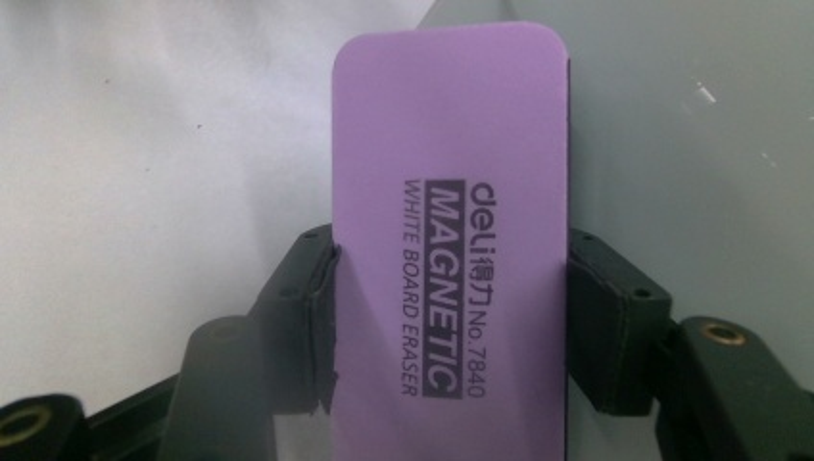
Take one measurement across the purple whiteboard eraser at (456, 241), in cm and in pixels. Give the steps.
Actual span: about 4.5 cm
Opposite edges: (337, 241), (566, 242)
Span in pixels = sqrt((566 - 337)^2 + (242 - 241)^2) = 229 px
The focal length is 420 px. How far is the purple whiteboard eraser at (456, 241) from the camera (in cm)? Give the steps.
Depth = focal length * actual span / span in pixels = 420 * 4.5 / 229 = 8.3 cm
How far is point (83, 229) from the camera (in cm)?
13.7
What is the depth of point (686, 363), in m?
0.06
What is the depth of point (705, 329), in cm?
6.4
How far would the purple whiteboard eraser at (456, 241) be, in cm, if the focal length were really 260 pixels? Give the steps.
Depth = focal length * actual span / span in pixels = 260 * 4.5 / 229 = 5.1 cm
